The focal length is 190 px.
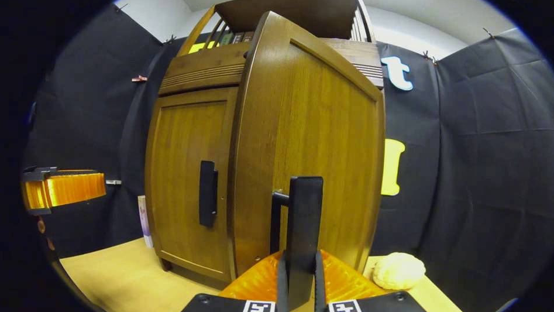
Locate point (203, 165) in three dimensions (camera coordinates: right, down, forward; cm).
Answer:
(-13.8, 1.9, 32.9)

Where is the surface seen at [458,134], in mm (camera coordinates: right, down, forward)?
(956, -154, 638)

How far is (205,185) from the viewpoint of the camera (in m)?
0.327

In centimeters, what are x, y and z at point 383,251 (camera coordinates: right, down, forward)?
(58.6, 60.8, 79.8)

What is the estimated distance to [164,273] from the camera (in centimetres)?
38.9

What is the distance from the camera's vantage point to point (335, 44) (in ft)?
1.105

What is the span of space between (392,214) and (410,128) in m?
0.543

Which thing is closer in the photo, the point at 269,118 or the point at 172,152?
the point at 269,118

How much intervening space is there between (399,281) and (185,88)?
2.680 ft

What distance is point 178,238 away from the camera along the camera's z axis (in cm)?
37.4

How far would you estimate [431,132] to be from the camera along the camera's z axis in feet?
2.610

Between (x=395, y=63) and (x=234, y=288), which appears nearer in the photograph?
(x=234, y=288)

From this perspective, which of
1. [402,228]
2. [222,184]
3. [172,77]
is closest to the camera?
[222,184]

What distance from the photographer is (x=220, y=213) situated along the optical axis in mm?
356

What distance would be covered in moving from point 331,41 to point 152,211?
635 mm

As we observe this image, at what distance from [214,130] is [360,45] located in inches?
15.20

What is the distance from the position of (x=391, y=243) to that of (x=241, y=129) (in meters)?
1.099

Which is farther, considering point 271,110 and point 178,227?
point 178,227

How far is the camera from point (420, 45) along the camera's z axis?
0.870 m

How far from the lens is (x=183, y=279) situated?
0.388 meters

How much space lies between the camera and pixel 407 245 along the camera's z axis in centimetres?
77.7

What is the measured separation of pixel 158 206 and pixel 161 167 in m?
0.114

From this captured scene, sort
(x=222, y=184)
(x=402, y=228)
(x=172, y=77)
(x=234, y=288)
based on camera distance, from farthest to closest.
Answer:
(x=402, y=228)
(x=172, y=77)
(x=222, y=184)
(x=234, y=288)
